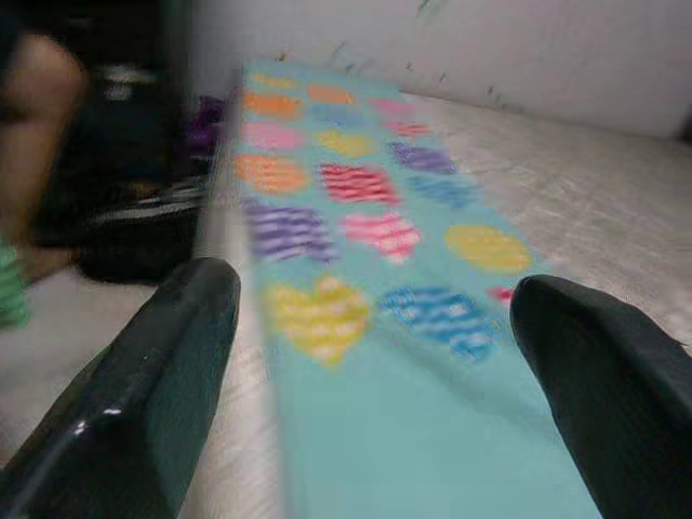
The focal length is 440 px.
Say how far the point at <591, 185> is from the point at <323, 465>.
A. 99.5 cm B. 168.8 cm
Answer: A
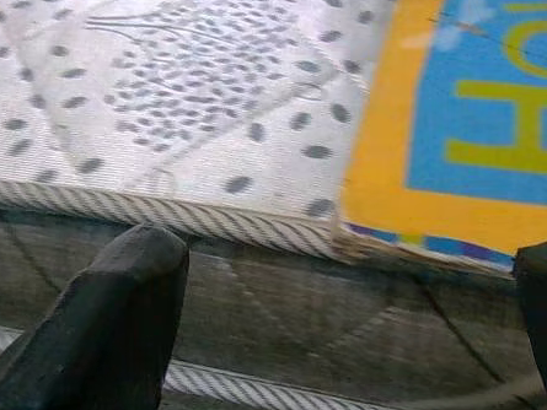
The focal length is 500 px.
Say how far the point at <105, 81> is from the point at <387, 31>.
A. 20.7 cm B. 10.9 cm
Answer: B
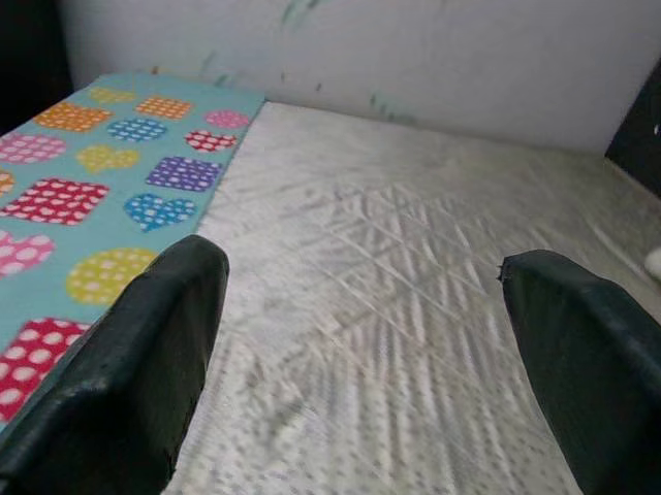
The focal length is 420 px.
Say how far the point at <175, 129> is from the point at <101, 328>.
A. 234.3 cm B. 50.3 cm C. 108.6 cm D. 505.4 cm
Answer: C
